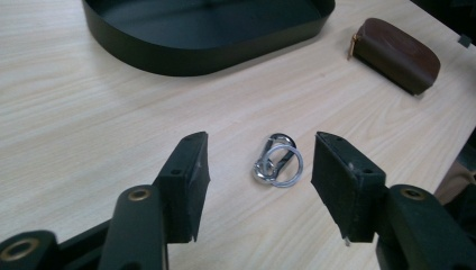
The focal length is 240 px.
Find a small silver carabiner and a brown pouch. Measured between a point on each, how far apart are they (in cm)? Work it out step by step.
Small silver carabiner: pixel (266, 170), depth ≈ 17.5 cm
Brown pouch: pixel (384, 46), depth ≈ 28.0 cm
Offset across the image ≈ 19.7 cm
Depth offset = 28.0 − 17.5 = 10.5 cm
Total distance = √(offset across the image² + depth offset²) = √(19.7² + 10.5²) = 22.3 cm
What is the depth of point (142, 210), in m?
0.06
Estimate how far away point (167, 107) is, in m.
0.18
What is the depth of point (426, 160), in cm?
23.3
